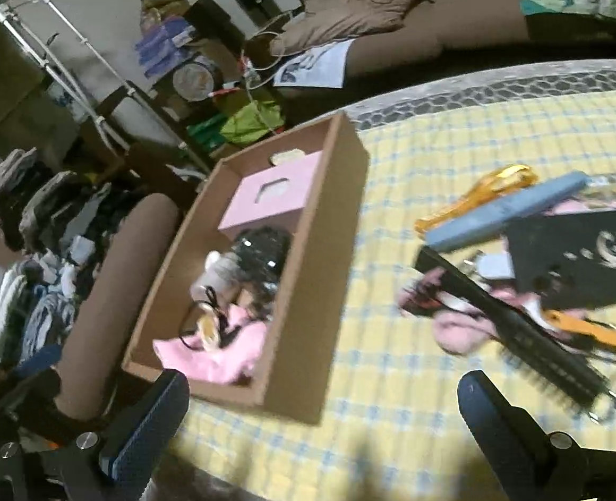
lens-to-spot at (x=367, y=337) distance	289 millimetres
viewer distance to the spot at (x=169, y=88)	1543 millimetres
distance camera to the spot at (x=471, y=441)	187 millimetres
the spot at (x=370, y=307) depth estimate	306 millimetres
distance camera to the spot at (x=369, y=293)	317 millimetres
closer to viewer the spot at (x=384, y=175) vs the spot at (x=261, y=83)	The spot at (x=384, y=175)
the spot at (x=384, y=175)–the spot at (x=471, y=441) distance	330 millimetres
